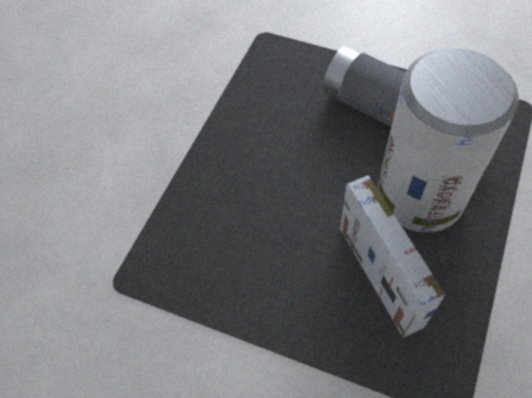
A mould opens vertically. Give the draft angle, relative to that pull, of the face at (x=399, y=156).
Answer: 0 deg
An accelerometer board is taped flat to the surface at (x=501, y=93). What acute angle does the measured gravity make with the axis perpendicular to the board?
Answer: 0 deg
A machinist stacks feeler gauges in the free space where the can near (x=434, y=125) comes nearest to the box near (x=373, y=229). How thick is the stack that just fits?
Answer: 19 millimeters
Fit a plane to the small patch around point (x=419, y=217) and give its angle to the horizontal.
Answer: 90 deg
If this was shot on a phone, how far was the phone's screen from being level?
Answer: 31 deg
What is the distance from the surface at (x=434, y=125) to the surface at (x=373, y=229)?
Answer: 74 millimeters
